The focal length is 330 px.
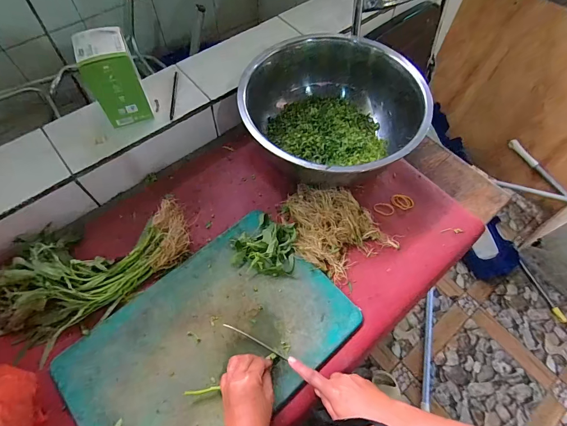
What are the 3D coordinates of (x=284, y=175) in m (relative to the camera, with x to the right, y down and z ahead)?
(0.002, -0.082, 0.716)

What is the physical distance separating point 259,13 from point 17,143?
1.342m

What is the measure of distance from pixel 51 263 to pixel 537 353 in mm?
1584

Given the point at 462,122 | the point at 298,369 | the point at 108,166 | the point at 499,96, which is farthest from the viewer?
the point at 462,122

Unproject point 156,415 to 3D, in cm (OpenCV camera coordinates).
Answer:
(-19.5, 31.0, 50.7)

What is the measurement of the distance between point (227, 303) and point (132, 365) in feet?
0.584

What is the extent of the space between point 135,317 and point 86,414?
149mm

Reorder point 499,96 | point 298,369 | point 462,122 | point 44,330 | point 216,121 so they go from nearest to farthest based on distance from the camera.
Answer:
point 298,369
point 44,330
point 216,121
point 499,96
point 462,122

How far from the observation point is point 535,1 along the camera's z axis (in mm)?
1345

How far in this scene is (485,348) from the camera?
4.075ft

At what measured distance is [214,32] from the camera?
169.8cm

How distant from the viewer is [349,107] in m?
0.811

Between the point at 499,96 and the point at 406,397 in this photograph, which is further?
the point at 499,96

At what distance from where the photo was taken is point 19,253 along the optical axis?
0.619 meters

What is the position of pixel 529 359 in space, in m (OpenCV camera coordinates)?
(0.919, 0.547, 1.238)

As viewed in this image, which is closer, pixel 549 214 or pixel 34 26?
pixel 34 26

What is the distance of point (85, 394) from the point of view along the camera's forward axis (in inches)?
20.26

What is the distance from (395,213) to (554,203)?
45.93 inches

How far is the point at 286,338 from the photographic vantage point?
561 mm

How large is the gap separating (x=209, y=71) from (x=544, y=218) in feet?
5.002

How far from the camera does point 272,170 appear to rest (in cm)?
72.7

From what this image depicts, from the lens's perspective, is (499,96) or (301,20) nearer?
(301,20)

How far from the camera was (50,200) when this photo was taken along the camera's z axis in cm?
62.6
